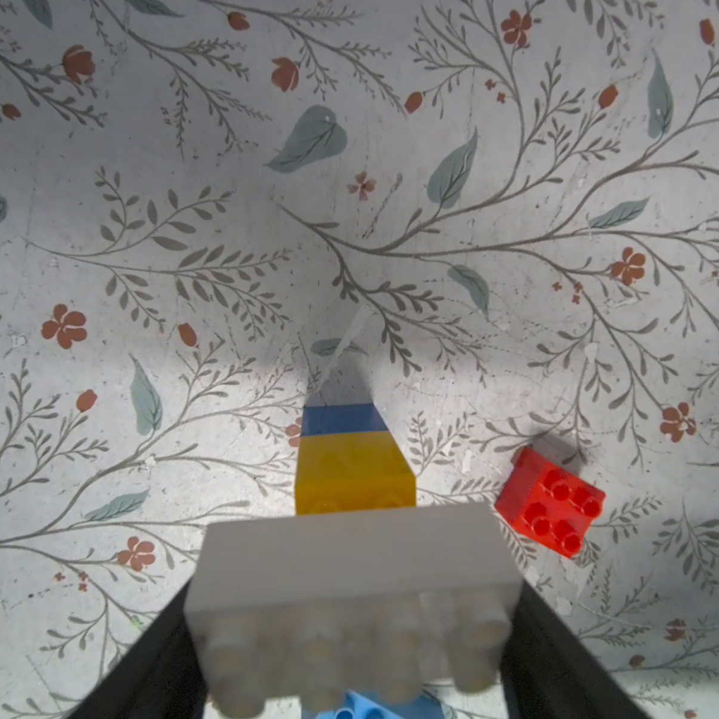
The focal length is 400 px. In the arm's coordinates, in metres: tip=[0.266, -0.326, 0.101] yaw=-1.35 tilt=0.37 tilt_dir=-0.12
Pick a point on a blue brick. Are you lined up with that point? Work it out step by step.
Blue brick: at (342, 417)
Going straight down, the gripper lands at: (352, 587)
Error right in the image ≈ 0.006 m (as if seen from straight overhead; perspective puts the point's pixel left of the landing spot)
Error up in the image ≈ 0.020 m
Image right, in the arm's axes = (cos(yaw), sin(yaw)) = (cos(-1.35), sin(-1.35)) = (0.219, -0.976)
Image up, in the arm's axes = (-sin(yaw), cos(yaw)) = (0.976, 0.219)
Move = error right × image right + error up × image up = 0.006 × (0.219, -0.976) + 0.020 × (0.976, 0.219) = (0.021, -0.001) m
Target = tip + move = (0.266, -0.326) + (0.021, -0.001) = (0.287, -0.327) m
Distance to move = √(0.021² + (-0.001)²) = 0.021 m
Lined up (within 0.02 m)? 0.021 ≥ 0.02, so no
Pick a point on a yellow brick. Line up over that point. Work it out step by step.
Yellow brick: at (355, 479)
Going straight down, the gripper lands at: (352, 587)
Error right in the image ≈ 0.004 m
Error up in the image ≈ 0.016 m
Image right, in the arm's axes = (cos(yaw), sin(yaw)) = (cos(-1.35), sin(-1.35)) = (0.219, -0.976)
Image up, in the arm's axes = (-sin(yaw), cos(yaw)) = (0.976, 0.219)
Move = error right × image right + error up × image up = 0.004 × (0.219, -0.976) + 0.016 × (0.976, 0.219) = (0.016, 0.000) m
Target = tip + move = (0.266, -0.326) + (0.016, 0.000) = (0.282, -0.326) m
Distance to move = √(0.016² + 0.000²) = 0.016 m
Lined up already (within 0.02 m)? 0.016 < 0.02, so yes
